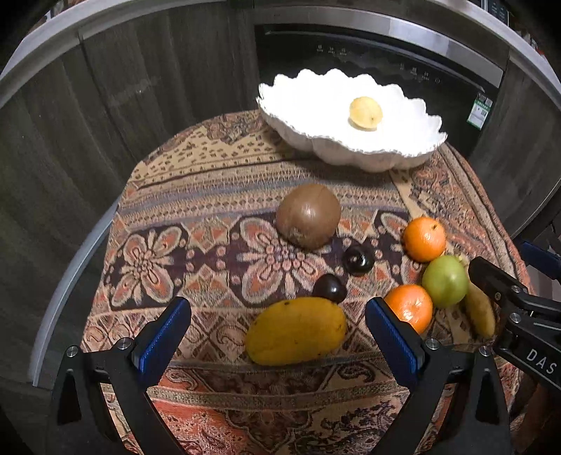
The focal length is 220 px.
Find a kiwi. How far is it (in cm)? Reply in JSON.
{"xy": [308, 215], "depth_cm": 17.4}
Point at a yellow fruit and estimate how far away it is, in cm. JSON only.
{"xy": [365, 114], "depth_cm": 26.3}
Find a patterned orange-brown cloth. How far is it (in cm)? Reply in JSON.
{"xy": [210, 195], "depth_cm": 24.8}
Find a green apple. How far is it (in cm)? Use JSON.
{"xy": [445, 281], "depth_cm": 13.9}
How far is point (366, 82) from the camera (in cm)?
31.0
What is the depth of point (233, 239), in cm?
21.3
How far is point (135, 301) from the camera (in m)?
0.179
